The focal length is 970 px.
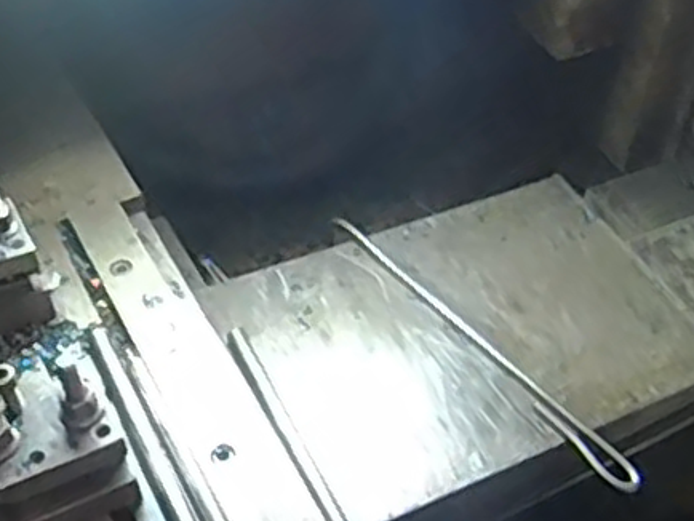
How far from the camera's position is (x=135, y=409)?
2.214 ft

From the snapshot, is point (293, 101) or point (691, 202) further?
point (293, 101)

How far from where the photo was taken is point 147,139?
1.223 meters

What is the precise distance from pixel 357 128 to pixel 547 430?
0.591 m

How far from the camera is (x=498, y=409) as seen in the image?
0.807 metres

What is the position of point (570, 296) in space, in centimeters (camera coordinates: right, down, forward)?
(21.0, 3.4, 90.8)

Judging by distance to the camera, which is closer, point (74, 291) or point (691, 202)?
point (74, 291)

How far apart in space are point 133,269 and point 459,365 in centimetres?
28.4

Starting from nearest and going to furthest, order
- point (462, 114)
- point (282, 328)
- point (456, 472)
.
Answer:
point (456, 472) → point (282, 328) → point (462, 114)

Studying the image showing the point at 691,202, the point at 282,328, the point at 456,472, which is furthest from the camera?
the point at 691,202

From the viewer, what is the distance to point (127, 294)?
76.6 centimetres

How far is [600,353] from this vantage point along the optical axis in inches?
33.92

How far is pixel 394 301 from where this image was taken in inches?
35.29

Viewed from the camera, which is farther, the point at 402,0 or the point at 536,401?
the point at 402,0

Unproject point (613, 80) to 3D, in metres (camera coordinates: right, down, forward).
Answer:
(0.321, -0.215, 1.179)

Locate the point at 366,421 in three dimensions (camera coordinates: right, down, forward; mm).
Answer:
(16, 131, 784)

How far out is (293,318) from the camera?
87.0 cm

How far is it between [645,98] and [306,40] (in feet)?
1.367

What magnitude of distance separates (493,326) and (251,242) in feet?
1.646

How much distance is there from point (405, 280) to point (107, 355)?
1.021ft

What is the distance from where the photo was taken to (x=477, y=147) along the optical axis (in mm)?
1277

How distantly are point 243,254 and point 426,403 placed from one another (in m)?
0.547

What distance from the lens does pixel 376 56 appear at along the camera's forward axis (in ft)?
4.004
